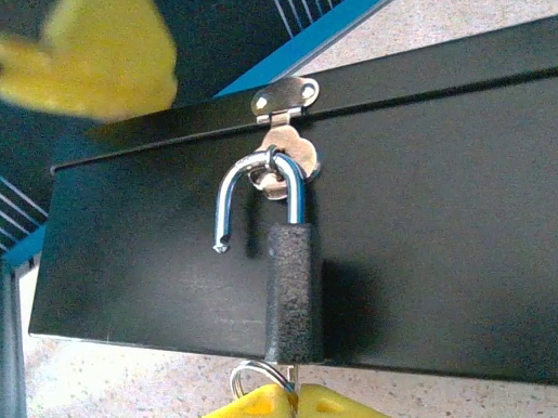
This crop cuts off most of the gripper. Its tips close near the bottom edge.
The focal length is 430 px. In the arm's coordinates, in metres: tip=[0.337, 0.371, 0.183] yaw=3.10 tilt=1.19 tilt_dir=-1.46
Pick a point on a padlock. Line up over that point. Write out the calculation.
Padlock: pixel (292, 290)
Where the gripper would land: (296, 408)
Gap right in the image ≈ 0.006 m
Gap up in the image ≈ 0.017 m
Image right, in the arm's axes = (cos(yaw), sin(yaw)) = (cos(3.10), sin(3.10)) = (-0.999, 0.042)
Image up, in the arm's axes = (-sin(yaw), cos(yaw)) = (-0.042, -0.999)
Move = gap right * image right + gap up * image up = 0.006 * (-0.999, 0.042) + 0.017 * (-0.042, -0.999) = (-0.007, -0.017) m
Goal = tip + move = (0.337, 0.371) + (-0.007, -0.017) = (0.330, 0.354) m
Distance to move = sqrt((-0.007)^2 + (-0.017)^2) = 0.018 m
Lined up to begin with (within 0.02 m)? 0.018 < 0.02, so yes
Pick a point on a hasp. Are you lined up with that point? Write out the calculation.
Hasp: pixel (286, 95)
Where the gripper would land: (296, 408)
Gap right in the image ≈ 0.007 m, after correcting for the viewing angle (in raw pixels, the point is left of the landing spot)
Gap up in the image ≈ 0.084 m
Image right, in the arm's axes = (cos(yaw), sin(yaw)) = (cos(3.10), sin(3.10)) = (-0.999, 0.042)
Image up, in the arm's axes = (-sin(yaw), cos(yaw)) = (-0.042, -0.999)
Move = gap right * image right + gap up * image up = 0.007 * (-0.999, 0.042) + 0.084 * (-0.042, -0.999) = (-0.011, -0.084) m
Goal = tip + move = (0.337, 0.371) + (-0.011, -0.084) = (0.326, 0.287) m
Distance to move = sqrt((-0.011)^2 + (-0.084)^2) = 0.085 m
Lined up (within 0.02 m)? 0.085 >= 0.02, so no
